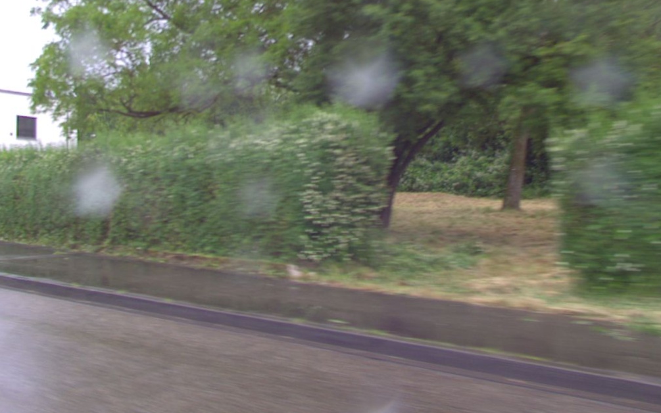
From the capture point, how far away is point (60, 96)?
1870cm

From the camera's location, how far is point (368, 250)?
35.8ft

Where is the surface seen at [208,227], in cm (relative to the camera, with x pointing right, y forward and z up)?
(-222, 1172, -38)

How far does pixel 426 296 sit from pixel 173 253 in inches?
215

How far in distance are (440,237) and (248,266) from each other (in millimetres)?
7906

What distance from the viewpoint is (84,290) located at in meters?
14.3

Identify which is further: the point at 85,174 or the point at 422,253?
the point at 85,174

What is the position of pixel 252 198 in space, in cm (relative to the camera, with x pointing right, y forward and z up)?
(-132, 1091, 12)

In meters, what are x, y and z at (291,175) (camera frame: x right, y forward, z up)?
(-0.63, 10.37, 0.48)

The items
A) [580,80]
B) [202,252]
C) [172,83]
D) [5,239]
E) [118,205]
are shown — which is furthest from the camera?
[172,83]

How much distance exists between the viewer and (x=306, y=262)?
33.7 feet

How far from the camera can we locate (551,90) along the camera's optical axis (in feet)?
42.2

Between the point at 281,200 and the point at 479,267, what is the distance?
4.15 metres

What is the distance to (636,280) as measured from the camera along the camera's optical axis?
7881mm

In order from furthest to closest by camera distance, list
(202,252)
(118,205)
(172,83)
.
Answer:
(172,83) → (118,205) → (202,252)

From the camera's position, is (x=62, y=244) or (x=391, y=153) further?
(x=62, y=244)

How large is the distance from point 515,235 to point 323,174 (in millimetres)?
10354

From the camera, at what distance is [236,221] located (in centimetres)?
1115

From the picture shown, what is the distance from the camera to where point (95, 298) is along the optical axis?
46.0ft

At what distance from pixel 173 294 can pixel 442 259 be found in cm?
519

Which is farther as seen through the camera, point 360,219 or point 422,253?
point 422,253

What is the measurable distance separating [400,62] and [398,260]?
3.94m

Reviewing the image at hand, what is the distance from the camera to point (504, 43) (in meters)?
13.2
